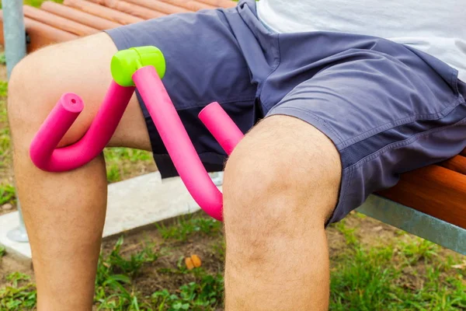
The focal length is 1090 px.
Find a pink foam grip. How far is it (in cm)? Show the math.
Position in the image: (178, 142)
Endpoints: (140, 69), (220, 220)
Size in the image = √((220 − 140)² + (220 − 69)²) = 171 px
Actual size ≈ 19.0 cm
Distance = focal length × actual size ÷ size in the image = 1090 × 19.0 ÷ 171 = 121.1 cm
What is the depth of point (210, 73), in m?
1.40
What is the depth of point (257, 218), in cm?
108.5
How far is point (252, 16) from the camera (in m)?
1.43
